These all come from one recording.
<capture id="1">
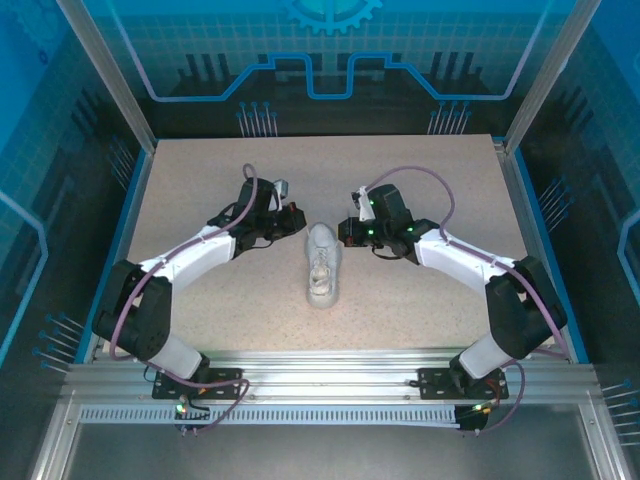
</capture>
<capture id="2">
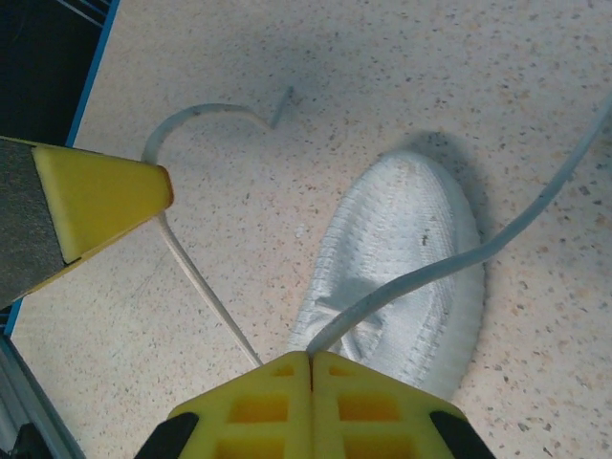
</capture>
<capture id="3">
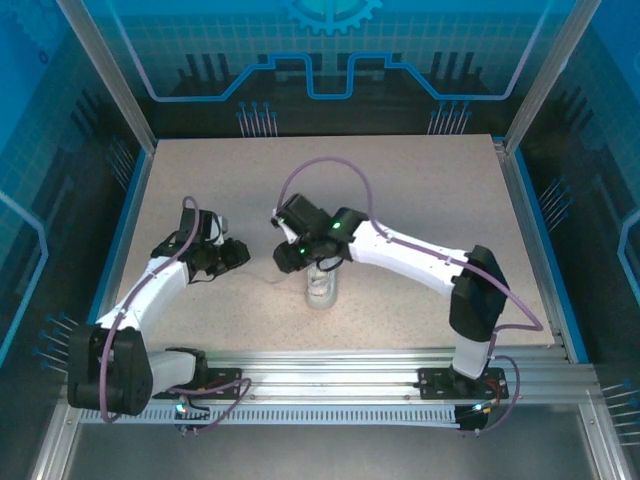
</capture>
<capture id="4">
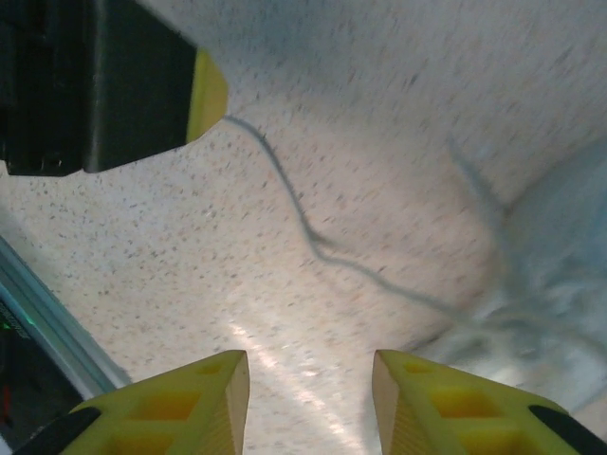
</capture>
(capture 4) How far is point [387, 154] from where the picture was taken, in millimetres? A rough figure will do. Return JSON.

{"value_mm": 242}

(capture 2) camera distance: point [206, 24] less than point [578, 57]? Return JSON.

{"value": false}

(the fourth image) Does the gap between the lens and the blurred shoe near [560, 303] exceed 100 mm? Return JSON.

{"value": true}

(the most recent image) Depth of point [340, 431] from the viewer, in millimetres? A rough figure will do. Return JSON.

{"value_mm": 240}

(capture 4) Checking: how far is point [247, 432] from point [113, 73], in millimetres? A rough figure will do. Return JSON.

{"value_mm": 237}

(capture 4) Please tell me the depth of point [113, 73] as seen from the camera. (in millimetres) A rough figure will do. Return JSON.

{"value_mm": 115}

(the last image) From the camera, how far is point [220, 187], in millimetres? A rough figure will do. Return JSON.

{"value_mm": 272}

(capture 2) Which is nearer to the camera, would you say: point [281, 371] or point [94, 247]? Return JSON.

{"value": "point [281, 371]"}

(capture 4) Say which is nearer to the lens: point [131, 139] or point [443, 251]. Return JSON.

{"value": "point [131, 139]"}

